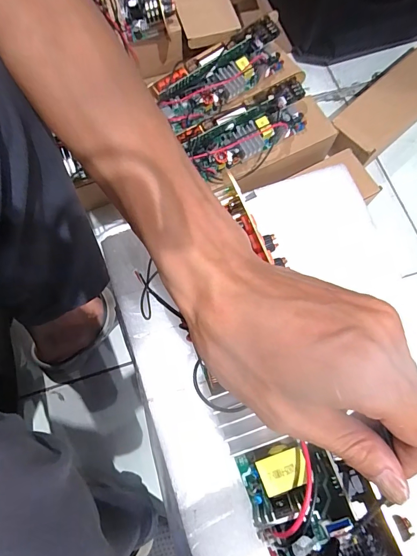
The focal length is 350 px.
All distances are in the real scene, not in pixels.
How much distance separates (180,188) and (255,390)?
0.10 meters

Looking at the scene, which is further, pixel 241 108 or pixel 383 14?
pixel 383 14

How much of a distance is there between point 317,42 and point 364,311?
31.09 inches

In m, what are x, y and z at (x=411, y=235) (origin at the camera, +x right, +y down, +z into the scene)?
(0.356, -0.072, 0.648)

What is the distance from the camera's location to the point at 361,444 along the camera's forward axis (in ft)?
0.49

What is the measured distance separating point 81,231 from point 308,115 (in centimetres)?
49.6

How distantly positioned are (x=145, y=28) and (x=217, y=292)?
0.56m

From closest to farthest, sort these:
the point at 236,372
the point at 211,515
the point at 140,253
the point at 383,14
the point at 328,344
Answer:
the point at 328,344 → the point at 236,372 → the point at 211,515 → the point at 140,253 → the point at 383,14

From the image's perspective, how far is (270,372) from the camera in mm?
143

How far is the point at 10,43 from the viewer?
16.1 cm

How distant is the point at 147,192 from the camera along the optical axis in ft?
0.56

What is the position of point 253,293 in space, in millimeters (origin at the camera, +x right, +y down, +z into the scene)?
(20, 8, 159)

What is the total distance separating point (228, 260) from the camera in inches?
6.82

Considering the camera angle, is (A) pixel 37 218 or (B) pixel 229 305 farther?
(A) pixel 37 218

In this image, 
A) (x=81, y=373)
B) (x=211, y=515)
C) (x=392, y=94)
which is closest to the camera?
(x=211, y=515)

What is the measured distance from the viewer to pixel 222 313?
6.19 inches

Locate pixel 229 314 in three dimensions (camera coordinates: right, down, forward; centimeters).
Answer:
(0.9, 1.7, 15.6)

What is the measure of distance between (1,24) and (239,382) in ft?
0.62

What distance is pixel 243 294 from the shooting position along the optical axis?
0.525 feet

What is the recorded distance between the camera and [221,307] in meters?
0.16

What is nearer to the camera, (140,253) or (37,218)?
(37,218)

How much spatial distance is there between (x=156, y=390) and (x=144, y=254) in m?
0.10

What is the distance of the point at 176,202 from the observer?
0.17 m
